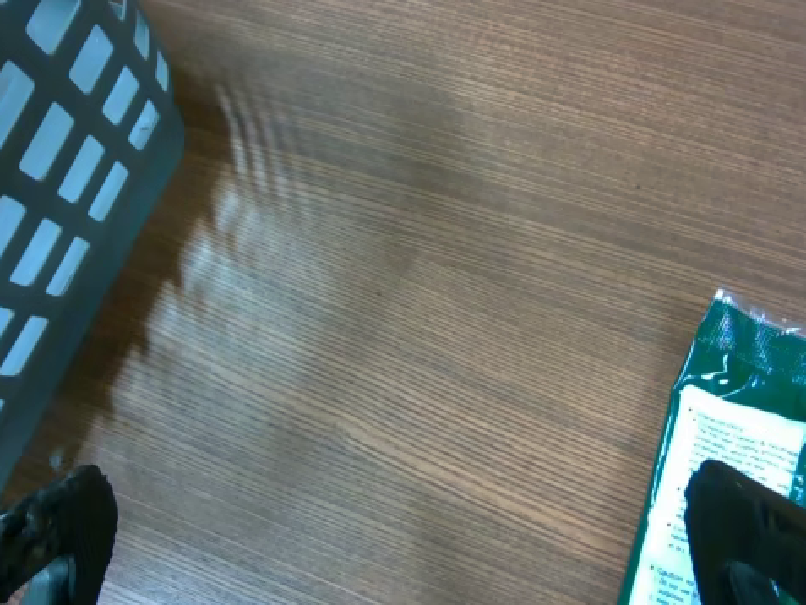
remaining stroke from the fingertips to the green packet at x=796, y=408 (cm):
12
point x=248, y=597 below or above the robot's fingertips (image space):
below
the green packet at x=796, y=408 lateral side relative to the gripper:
right
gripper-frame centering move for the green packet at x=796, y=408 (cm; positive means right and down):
(17, 7)
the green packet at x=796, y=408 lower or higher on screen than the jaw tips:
higher
